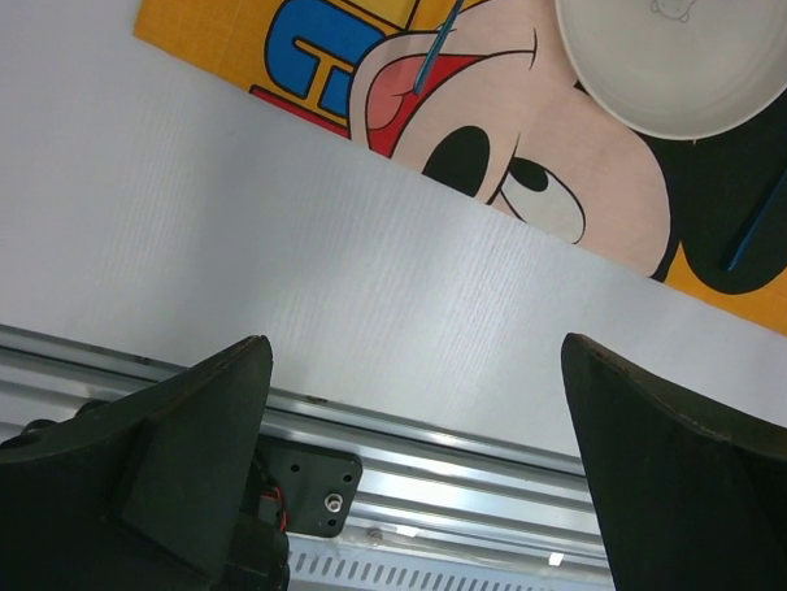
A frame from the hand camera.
Is the plate seen at [683, 57] closest to the left or right edge of the photo?
(A) right (B) left
-> A
To tow the plate seen at [683, 57] toward the nearer side edge of the picture, do you pull it left?
(A) yes (B) no
-> B
